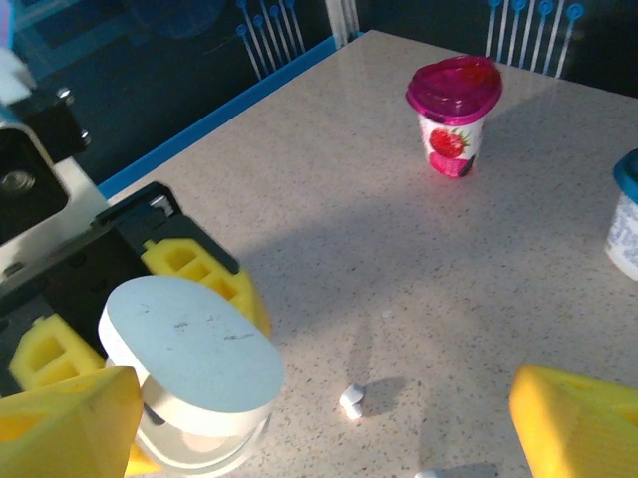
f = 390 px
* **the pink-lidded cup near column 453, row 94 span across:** 9cm
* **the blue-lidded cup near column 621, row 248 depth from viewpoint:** 33cm
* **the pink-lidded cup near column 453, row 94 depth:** 39cm
